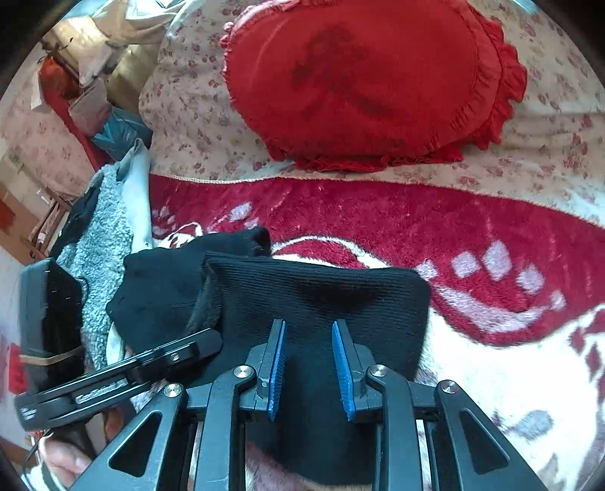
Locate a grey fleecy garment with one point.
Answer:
(102, 242)

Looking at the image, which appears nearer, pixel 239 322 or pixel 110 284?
pixel 239 322

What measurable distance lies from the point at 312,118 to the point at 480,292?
260mm

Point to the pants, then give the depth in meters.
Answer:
(310,298), 0.136 meters

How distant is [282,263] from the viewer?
14.7cm

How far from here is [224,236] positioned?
0.693ft

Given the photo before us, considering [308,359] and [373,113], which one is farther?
[373,113]

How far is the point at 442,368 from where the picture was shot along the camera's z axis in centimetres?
10.8

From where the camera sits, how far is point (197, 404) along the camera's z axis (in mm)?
65

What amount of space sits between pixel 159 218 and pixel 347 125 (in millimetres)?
389

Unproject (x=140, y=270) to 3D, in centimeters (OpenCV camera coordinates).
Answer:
(-23.6, 0.4, 27.6)

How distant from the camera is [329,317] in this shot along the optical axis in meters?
0.132

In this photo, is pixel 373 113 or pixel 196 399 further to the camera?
pixel 373 113

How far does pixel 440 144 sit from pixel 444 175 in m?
0.044

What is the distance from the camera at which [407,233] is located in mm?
166

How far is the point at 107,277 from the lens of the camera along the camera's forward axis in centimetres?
31.3

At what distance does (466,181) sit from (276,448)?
296 millimetres

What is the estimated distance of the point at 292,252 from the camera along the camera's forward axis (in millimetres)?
200

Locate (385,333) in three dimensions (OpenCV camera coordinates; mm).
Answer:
(43, 35, 115)
